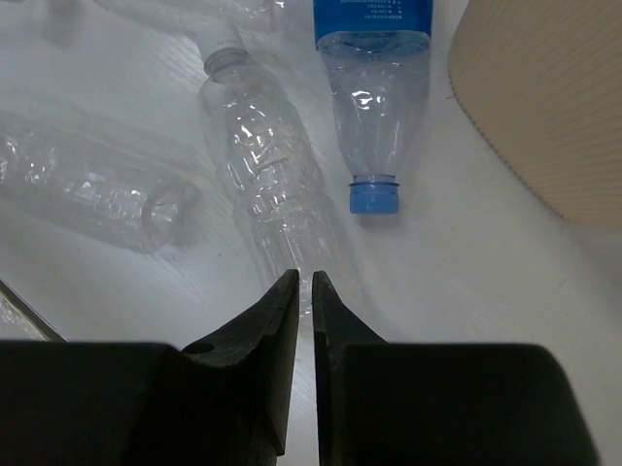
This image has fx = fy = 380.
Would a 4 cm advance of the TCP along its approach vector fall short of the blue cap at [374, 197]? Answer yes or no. yes
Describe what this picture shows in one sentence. Several clear plastic bottles, one with a blue cap and label, lie on a white surface beside a beige curved object, with black gripper fingers at the bottom edge.
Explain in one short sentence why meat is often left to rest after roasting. Resting helps the meat keep its juices when it is cut.
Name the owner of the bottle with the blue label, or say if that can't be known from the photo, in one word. Unknown
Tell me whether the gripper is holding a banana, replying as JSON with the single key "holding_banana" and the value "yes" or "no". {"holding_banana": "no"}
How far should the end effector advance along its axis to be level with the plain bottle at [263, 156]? Roughly 12.0 cm.
